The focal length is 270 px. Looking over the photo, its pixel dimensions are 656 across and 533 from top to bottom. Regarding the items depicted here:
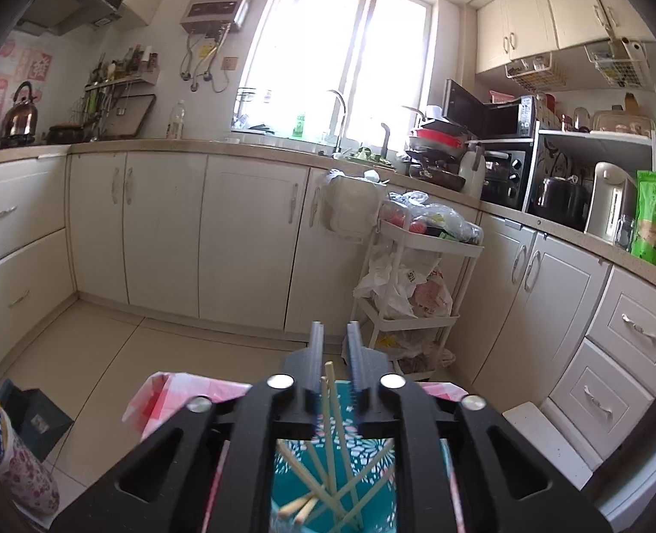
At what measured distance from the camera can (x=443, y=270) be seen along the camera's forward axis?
1.005 m

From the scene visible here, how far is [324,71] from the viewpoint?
1.257 metres

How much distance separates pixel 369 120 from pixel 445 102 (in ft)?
1.554

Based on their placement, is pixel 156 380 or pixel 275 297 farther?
pixel 275 297

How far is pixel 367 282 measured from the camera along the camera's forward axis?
0.821m

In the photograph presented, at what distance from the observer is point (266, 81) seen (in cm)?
122.7

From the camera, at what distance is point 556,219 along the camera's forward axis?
739 mm

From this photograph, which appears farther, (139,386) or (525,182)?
(525,182)

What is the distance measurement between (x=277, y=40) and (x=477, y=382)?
6.758 ft

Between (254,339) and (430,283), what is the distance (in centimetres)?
76.3

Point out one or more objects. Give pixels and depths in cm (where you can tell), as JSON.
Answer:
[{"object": "kitchen cabinets", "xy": [161, 233], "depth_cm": 86.9}, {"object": "white trolley", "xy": [423, 285]}, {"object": "teal holder", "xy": [333, 482]}]

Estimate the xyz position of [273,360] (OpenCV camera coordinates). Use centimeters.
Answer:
(-22.2, 37.8, 100.6)

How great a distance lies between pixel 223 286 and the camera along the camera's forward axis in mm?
981

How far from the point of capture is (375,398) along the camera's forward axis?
0.070 meters

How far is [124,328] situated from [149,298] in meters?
0.193

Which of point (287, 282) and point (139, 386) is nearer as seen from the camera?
point (139, 386)

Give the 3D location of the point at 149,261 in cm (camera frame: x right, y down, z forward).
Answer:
(-72.5, -1.8, 89.8)

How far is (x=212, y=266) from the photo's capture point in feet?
3.107
